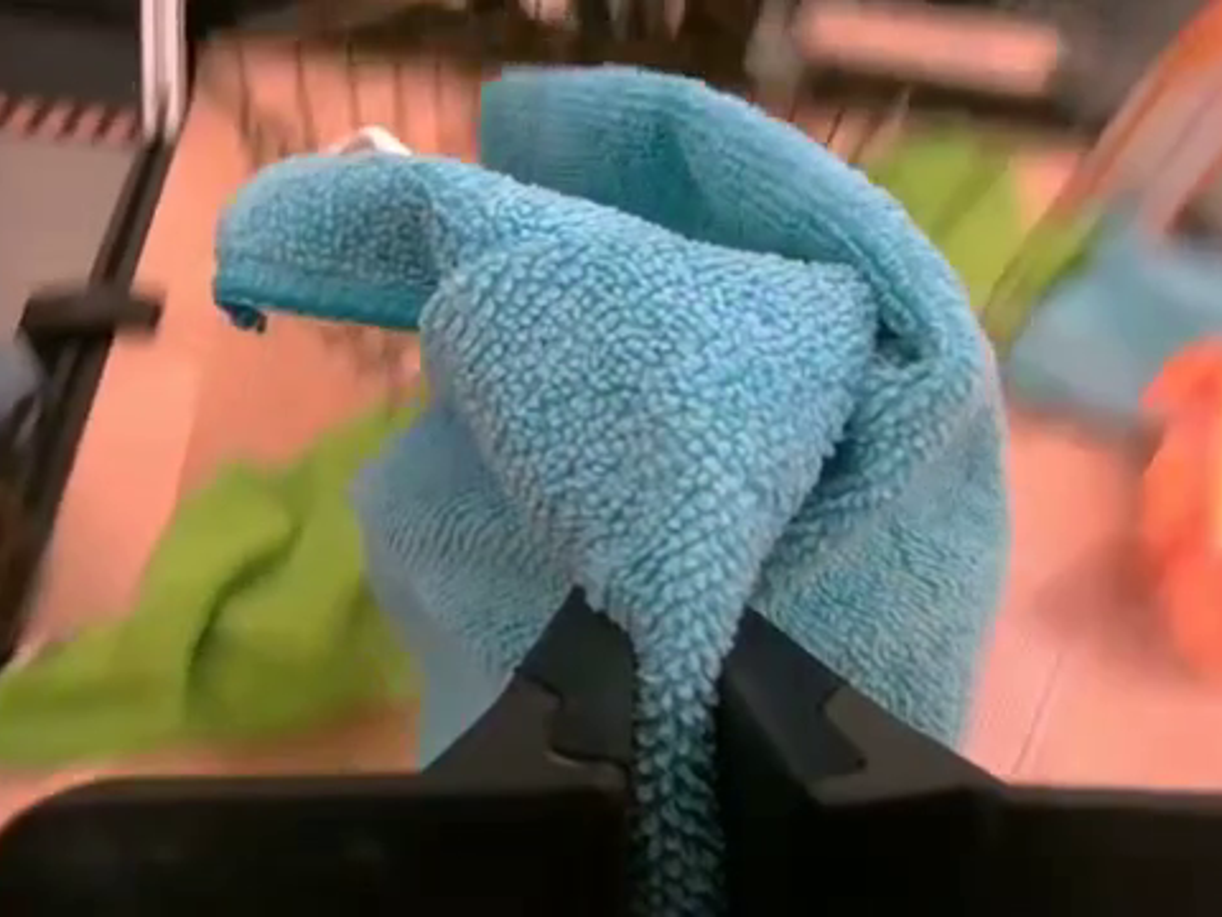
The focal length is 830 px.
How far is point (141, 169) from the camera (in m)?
0.469
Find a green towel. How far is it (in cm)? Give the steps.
Location: (253, 648)
Edge pixels: (173, 518), (240, 737)
Size in the image = sqrt((240 - 173)^2 + (737 - 518)^2) = 229 px
Actual size: about 7.7 cm
Distance from the camera = focal length * actual size / size in the image = 830 * 7.7 / 229 = 27.9 cm
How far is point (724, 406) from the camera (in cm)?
8.9
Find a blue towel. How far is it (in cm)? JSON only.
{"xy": [703, 441], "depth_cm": 8.7}
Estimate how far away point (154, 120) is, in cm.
48.8
